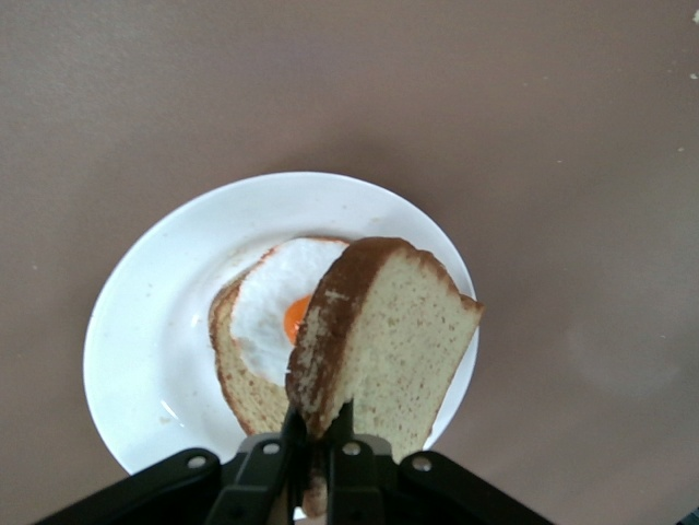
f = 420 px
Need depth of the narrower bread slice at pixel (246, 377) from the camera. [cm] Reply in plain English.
Looking through the camera, the narrower bread slice at pixel (246, 377) is about 24.4 cm away.

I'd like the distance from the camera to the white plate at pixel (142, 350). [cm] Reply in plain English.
The distance between the lens and the white plate at pixel (142, 350) is 22.3 cm.

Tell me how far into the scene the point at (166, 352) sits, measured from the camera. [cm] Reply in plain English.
The range from the camera to the point at (166, 352) is 23.2 cm.

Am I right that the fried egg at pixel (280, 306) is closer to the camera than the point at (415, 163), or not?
yes

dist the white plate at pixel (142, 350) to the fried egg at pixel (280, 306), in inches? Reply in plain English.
The fried egg at pixel (280, 306) lies at a distance from the white plate at pixel (142, 350) of about 3.0 in.

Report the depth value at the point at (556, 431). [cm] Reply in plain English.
Looking through the camera, the point at (556, 431) is about 37.0 cm away.

